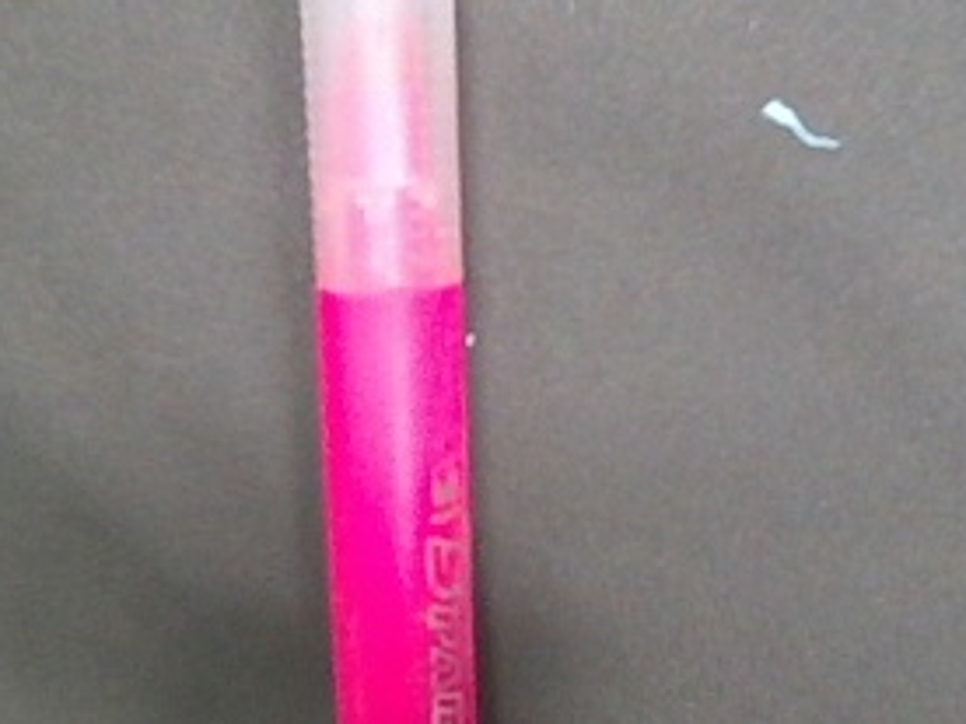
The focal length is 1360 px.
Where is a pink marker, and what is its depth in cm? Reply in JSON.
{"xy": [397, 512], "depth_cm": 13.8}
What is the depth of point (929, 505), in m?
0.15
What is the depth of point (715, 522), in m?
0.15
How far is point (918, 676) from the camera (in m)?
0.15
